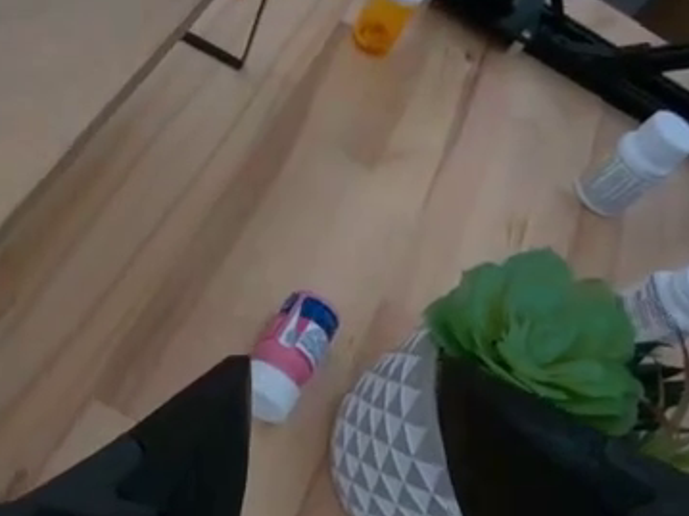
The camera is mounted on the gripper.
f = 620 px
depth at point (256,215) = 17.6 in.
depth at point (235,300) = 16.0 in.
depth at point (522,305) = 11.6 in.
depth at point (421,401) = 10.9 in.
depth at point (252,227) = 17.4 in.
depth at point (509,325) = 11.2 in.
